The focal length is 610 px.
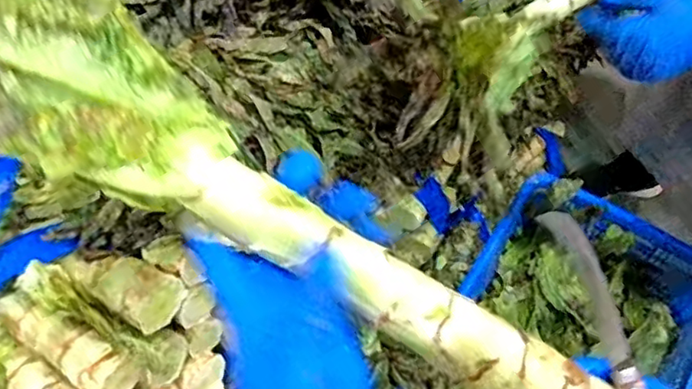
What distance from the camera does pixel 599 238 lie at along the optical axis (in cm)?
111.2

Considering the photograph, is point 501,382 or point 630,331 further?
point 630,331

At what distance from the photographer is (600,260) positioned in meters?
1.148

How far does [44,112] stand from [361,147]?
455mm

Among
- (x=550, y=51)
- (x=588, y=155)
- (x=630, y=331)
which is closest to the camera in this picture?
(x=550, y=51)

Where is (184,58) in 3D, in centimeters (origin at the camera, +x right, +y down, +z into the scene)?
(-15.0, -13.1, 60.3)

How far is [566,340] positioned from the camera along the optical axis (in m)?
1.107

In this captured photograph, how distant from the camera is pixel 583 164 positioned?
1512 millimetres

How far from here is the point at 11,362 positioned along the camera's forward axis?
633 millimetres

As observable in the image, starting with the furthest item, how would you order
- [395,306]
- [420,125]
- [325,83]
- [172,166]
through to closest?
[325,83]
[420,125]
[395,306]
[172,166]

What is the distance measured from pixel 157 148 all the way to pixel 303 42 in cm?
40.9

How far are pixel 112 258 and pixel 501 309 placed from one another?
74.2 cm

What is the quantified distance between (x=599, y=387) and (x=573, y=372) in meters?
0.033

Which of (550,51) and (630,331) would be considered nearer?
(550,51)

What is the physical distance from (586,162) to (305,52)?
42.80 inches

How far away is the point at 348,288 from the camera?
0.992ft

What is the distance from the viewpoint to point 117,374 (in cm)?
59.3

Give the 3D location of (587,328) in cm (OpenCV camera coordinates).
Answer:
(46.1, 25.5, 111.6)

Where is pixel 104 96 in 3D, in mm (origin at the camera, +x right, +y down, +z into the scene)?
(-92, -39, 253)

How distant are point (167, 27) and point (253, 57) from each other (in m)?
0.090

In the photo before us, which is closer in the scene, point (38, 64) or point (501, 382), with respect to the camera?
point (38, 64)

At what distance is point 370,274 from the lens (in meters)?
0.302

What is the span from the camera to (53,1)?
0.243m
